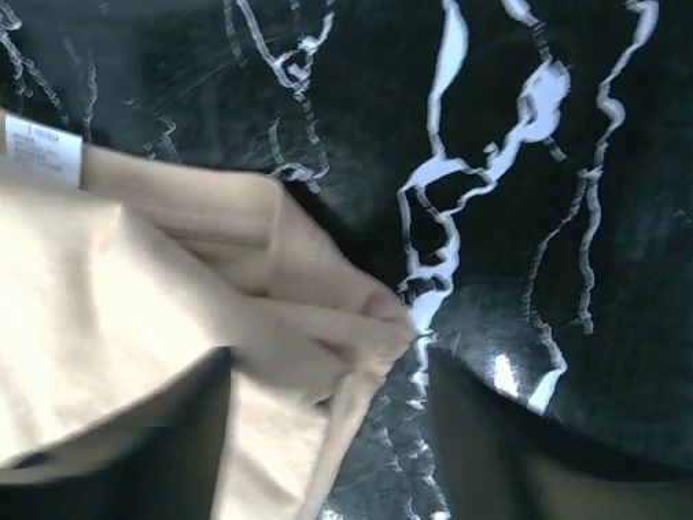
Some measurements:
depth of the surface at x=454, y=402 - 4.4 inches
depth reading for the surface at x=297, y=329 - 6.2 inches
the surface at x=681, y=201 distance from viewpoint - 5.8 inches
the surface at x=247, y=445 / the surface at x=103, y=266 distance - 2.9 inches
